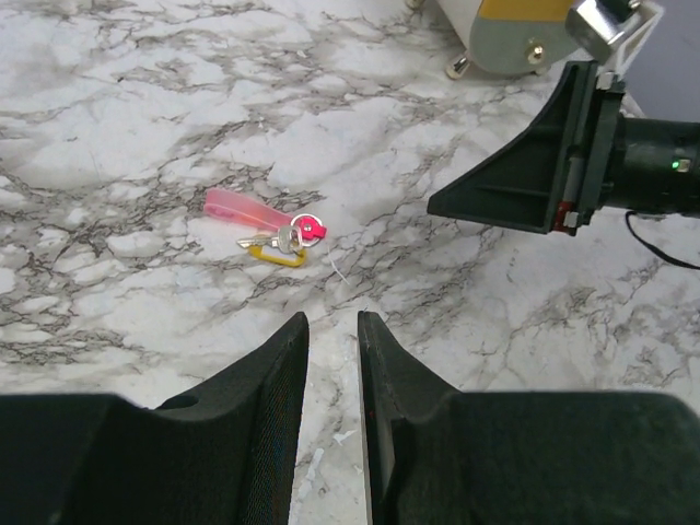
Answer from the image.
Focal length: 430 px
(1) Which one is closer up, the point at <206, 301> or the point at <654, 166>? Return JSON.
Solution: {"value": "point at <654, 166>"}
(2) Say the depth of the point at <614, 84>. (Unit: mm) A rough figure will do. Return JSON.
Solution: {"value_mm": 239}
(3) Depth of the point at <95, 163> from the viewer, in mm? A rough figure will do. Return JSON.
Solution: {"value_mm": 346}
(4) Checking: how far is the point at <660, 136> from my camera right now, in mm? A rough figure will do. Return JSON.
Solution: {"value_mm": 249}
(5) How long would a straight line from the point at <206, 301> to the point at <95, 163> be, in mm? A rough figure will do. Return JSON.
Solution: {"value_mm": 148}
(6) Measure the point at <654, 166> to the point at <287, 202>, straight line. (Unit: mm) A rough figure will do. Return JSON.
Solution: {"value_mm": 274}
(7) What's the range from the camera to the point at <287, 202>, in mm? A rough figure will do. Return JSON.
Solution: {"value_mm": 387}
